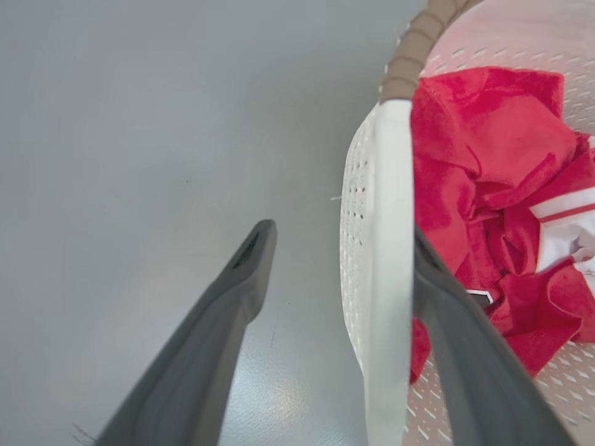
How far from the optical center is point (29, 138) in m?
0.206

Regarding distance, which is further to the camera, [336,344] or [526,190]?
[336,344]

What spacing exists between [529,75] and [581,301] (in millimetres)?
155

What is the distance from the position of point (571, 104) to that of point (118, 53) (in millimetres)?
305

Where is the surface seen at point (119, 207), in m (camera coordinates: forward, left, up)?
(0.219, 0.123, 0.011)

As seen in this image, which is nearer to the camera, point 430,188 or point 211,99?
point 430,188

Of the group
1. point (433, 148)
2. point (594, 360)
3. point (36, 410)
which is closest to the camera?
point (433, 148)

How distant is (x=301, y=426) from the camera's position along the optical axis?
25.9 centimetres

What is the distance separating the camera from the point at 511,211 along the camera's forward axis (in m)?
0.184

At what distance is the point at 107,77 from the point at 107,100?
0.016 m

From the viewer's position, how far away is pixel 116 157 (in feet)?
0.704

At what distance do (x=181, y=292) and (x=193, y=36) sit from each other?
182 mm

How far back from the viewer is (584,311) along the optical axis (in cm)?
18.8

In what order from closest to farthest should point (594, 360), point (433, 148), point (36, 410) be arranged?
point (433, 148), point (594, 360), point (36, 410)

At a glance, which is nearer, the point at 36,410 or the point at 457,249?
the point at 457,249

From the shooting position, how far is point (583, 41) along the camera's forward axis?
0.410 ft

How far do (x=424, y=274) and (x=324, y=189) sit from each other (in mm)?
162

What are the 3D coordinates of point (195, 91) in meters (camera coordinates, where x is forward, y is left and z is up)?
(0.215, 0.071, 0.092)

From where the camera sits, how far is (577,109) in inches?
7.15

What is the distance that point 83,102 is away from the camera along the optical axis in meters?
0.207

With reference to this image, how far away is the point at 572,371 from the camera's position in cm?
19.5

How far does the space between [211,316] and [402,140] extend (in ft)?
0.215

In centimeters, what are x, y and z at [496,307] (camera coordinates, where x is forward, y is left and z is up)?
(19.4, -13.5, -5.8)
